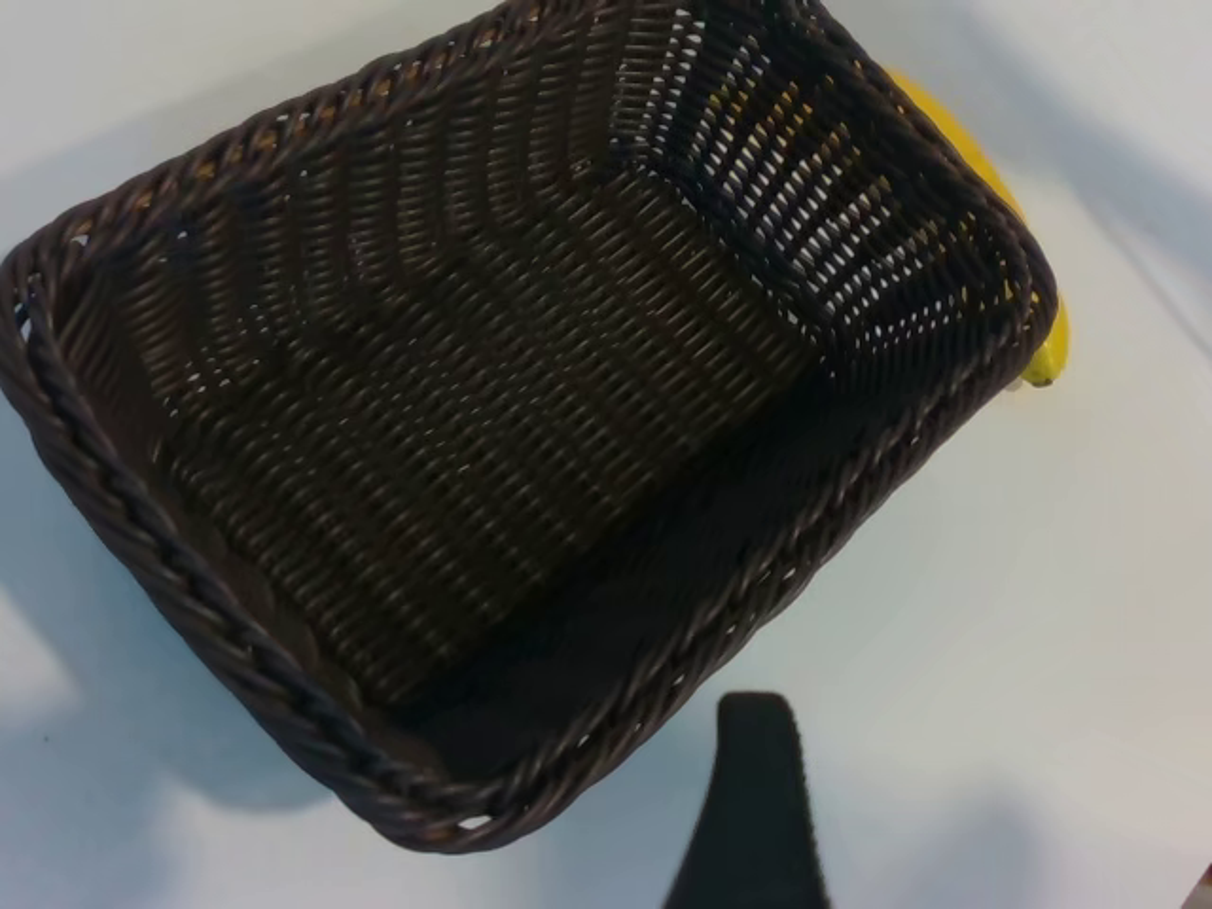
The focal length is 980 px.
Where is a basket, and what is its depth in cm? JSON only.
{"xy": [114, 483], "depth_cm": 17.1}
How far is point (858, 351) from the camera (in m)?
0.270
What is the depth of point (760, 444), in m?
0.263
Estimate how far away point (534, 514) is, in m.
0.245
